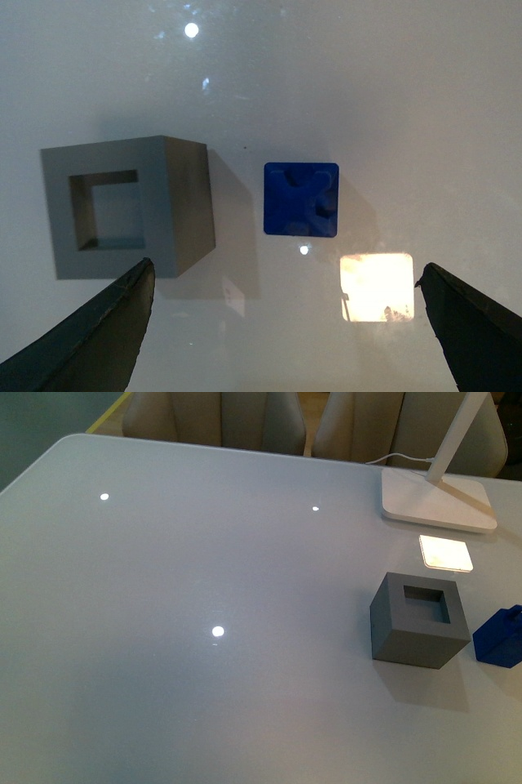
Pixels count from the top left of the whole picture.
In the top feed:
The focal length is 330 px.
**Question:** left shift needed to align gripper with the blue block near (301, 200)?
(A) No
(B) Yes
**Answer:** (A) No

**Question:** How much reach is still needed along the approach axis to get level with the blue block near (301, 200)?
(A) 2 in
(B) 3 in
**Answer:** (B) 3 in

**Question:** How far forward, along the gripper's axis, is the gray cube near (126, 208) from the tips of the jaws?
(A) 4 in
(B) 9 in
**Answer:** (A) 4 in

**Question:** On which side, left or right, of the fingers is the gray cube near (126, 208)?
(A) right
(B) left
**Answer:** (B) left

